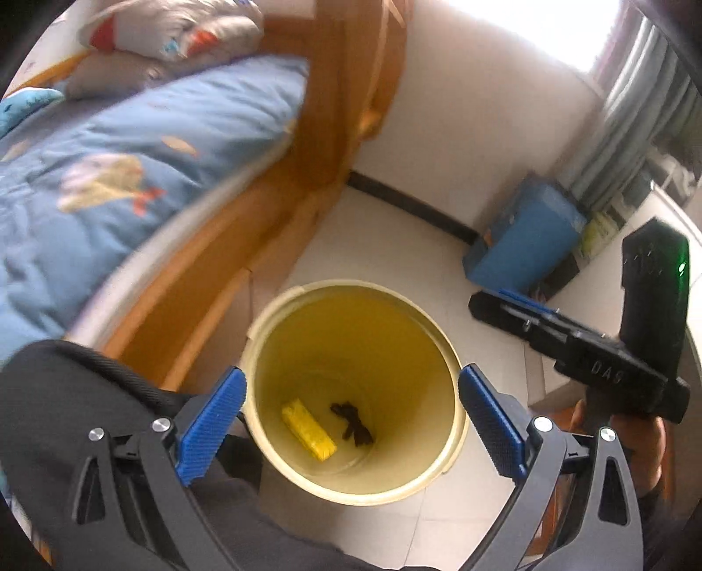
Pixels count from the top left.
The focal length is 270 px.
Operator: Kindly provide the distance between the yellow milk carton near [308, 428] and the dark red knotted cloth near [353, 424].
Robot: Roughly 0.10 m.
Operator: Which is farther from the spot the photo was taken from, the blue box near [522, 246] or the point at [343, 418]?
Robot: The blue box near [522, 246].
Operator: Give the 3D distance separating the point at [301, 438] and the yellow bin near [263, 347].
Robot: Roughly 0.23 m.
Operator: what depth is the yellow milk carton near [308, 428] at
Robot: Roughly 0.44 m.
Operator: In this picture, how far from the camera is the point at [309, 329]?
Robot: Roughly 0.40 m.
